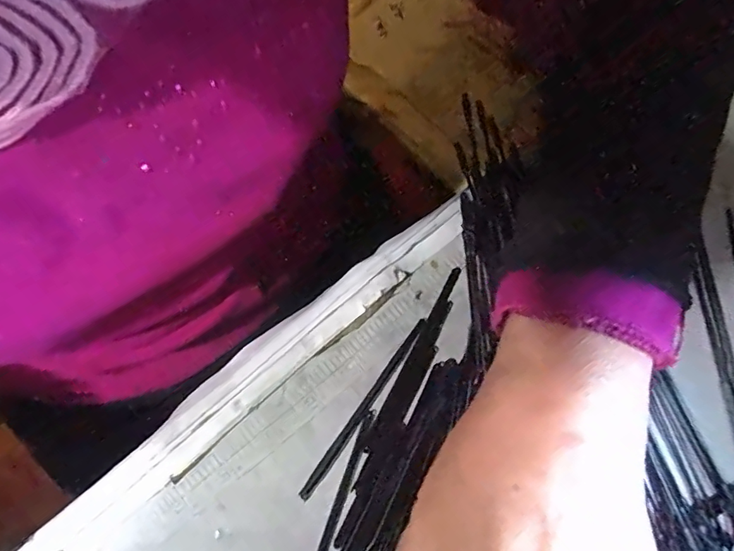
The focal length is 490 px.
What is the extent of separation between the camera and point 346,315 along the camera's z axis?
0.788 feet

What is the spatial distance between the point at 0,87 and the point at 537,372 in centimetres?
19.7

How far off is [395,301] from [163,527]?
150 millimetres

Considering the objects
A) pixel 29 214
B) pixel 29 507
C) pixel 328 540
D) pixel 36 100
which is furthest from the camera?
pixel 29 507

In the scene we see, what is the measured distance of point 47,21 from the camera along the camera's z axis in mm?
152

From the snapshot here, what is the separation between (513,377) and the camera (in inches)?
6.28

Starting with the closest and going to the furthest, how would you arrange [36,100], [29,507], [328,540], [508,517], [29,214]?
[508,517] → [36,100] → [29,214] → [328,540] → [29,507]

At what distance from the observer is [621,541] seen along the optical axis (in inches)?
5.98

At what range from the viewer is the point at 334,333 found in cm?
23.9

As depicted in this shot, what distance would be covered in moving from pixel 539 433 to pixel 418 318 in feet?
0.354

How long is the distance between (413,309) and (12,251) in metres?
0.176

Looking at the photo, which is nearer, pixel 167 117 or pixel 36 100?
pixel 36 100

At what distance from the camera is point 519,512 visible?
0.468 feet

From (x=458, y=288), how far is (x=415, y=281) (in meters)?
0.023

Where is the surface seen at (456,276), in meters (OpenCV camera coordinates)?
(0.046, 0.001, 0.250)

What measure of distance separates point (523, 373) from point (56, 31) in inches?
7.22

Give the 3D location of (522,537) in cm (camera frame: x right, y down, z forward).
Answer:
(4.6, 7.7, 14.2)

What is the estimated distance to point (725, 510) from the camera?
226 millimetres

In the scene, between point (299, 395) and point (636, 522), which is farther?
point (299, 395)

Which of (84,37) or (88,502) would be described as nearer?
(84,37)

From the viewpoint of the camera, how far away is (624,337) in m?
0.153

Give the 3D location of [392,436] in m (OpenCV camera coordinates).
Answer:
(0.013, 0.077, 0.232)

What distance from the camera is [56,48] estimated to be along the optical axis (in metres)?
0.162
